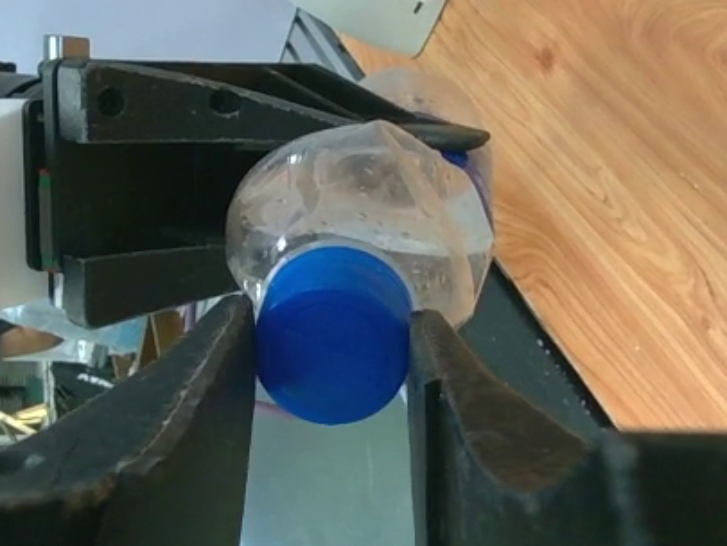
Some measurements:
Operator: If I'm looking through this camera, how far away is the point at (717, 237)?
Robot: Approximately 0.343m
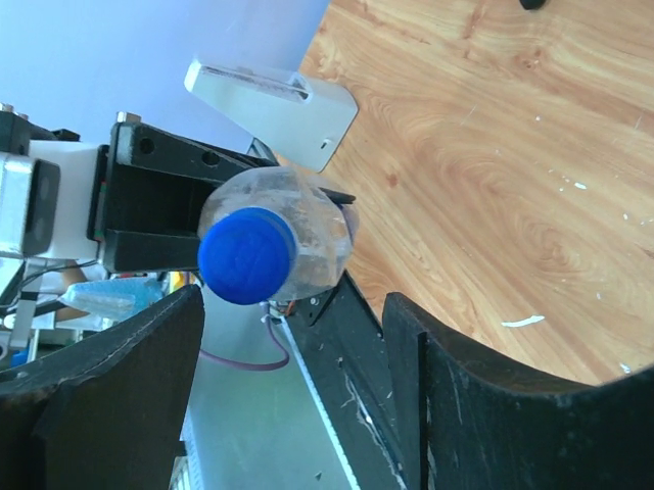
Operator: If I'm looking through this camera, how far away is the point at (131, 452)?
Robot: Approximately 0.090m
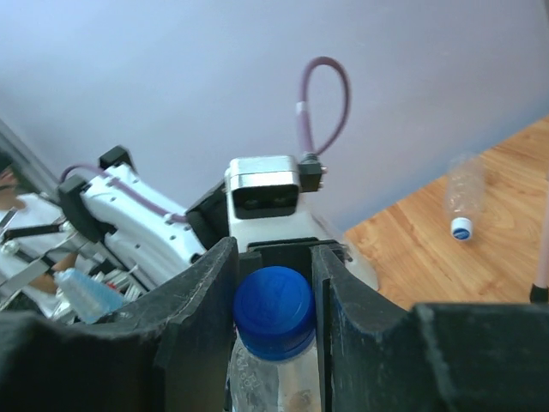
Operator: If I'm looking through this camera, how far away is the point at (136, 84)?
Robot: Approximately 0.702m
